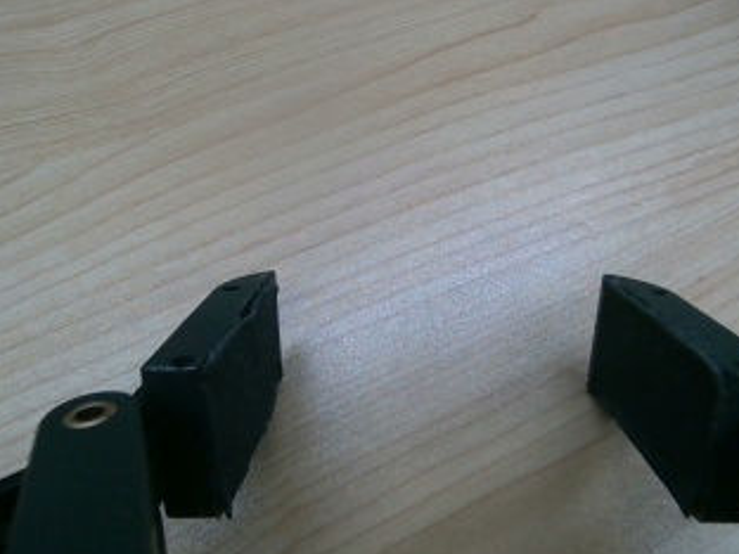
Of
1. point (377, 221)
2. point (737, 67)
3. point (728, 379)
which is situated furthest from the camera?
point (737, 67)

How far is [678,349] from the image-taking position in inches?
2.56

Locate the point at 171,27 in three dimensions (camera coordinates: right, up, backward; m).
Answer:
(-0.064, 0.081, -0.168)

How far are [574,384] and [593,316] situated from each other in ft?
0.056

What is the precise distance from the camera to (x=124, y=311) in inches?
4.54

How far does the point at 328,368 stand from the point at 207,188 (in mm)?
59

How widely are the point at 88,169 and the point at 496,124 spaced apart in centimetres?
11.0

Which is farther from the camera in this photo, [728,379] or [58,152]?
[58,152]

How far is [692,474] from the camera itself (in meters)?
0.063

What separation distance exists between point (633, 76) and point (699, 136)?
0.027 m

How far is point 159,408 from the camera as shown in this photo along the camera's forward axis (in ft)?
0.210

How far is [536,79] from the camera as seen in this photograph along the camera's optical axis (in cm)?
15.1

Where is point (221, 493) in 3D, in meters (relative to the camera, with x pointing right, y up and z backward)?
(-0.019, -0.028, -0.066)

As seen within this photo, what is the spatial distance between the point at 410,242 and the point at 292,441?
2.06 inches

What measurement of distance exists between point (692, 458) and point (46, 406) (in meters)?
0.114

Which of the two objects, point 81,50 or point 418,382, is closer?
point 418,382

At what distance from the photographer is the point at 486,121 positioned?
0.142 meters

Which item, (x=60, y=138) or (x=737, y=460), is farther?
(x=60, y=138)

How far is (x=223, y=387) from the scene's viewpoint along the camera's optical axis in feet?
0.224

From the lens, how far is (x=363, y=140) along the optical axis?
0.140 metres

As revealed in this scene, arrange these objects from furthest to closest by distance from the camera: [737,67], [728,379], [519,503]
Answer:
[737,67], [519,503], [728,379]

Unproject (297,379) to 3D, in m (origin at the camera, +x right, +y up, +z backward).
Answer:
(-0.015, -0.021, -0.106)

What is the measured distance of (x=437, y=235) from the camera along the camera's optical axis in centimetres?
12.3
